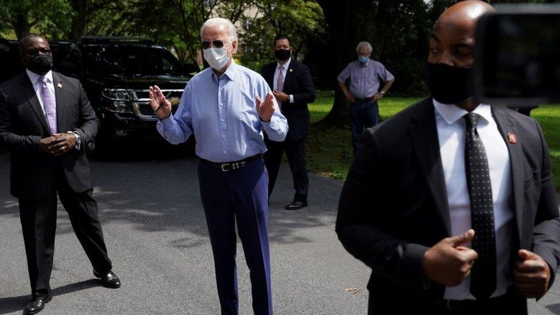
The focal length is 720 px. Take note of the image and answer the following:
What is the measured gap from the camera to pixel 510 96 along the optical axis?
1.21 m

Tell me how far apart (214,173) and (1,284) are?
2551 millimetres

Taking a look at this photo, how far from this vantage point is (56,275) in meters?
6.14

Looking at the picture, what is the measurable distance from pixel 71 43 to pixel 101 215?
6904mm

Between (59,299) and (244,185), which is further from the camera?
(59,299)

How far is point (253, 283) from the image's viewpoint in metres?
4.56

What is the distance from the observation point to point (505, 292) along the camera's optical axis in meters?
2.35

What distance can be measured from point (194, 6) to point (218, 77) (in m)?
16.0

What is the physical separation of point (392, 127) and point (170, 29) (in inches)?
741

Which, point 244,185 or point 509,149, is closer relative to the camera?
point 509,149

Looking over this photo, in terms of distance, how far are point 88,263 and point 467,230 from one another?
491 centimetres

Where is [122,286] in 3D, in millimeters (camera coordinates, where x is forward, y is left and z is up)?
(5820, 1275, -1040)

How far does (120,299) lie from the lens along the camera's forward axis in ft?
18.0

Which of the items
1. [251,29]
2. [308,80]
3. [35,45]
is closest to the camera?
[35,45]

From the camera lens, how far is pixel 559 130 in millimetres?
16125

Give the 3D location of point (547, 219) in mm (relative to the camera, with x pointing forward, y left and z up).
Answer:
(2500, -930, -215)

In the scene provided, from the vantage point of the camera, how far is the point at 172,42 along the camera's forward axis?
105ft

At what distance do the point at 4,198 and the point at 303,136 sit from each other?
401 cm

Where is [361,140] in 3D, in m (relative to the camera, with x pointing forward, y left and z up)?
(2.34, -0.26, 0.06)

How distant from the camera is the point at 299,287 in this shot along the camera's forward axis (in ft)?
18.7

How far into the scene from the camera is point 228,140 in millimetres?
4434

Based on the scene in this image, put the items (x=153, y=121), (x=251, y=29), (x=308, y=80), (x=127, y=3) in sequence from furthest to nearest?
(x=251, y=29) → (x=127, y=3) → (x=153, y=121) → (x=308, y=80)

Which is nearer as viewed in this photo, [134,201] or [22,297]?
[22,297]
